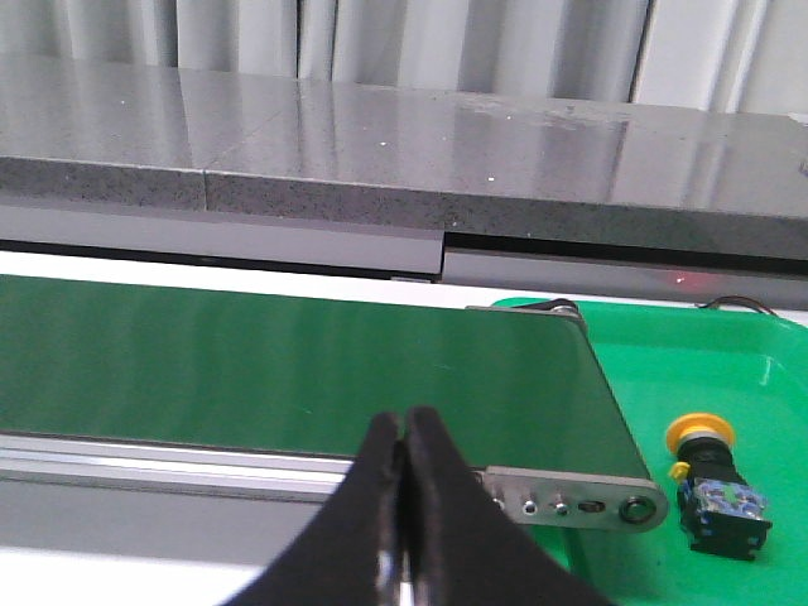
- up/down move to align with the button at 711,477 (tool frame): down by 139 millimeters
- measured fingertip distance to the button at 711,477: 276 millimeters
